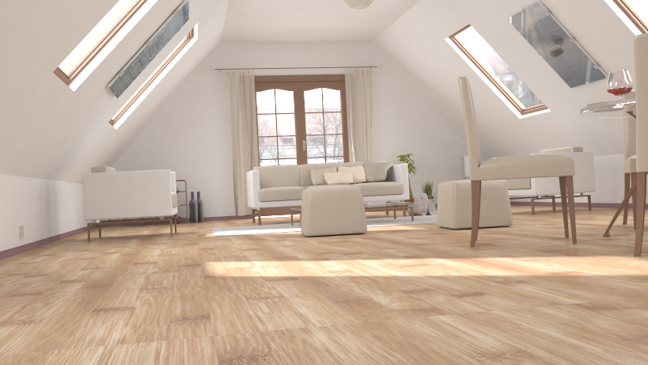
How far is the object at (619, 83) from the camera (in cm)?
390.0
